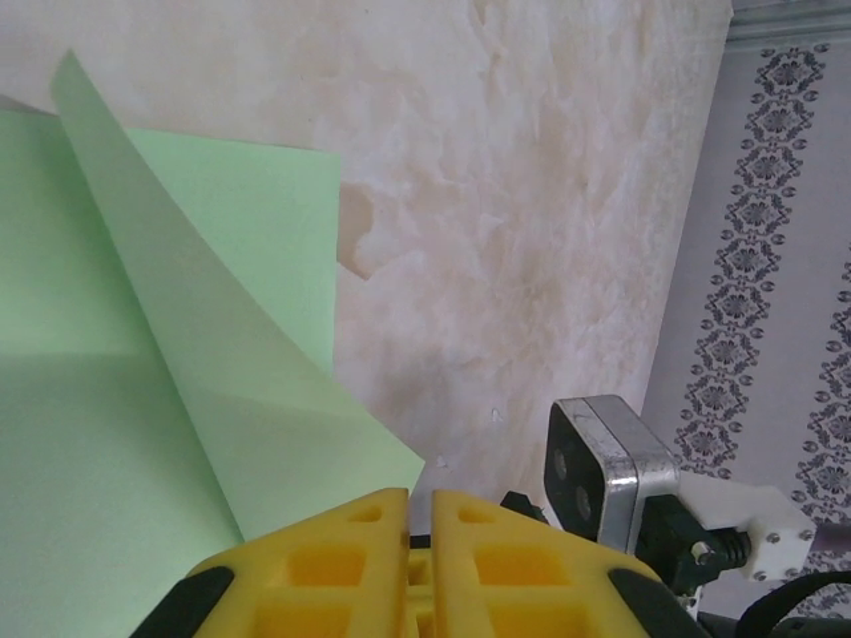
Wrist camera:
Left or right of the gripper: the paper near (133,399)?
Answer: Left
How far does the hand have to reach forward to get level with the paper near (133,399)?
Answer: Roughly 2.5 cm
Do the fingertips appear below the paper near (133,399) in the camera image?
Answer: Yes
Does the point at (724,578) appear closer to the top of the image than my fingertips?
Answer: No
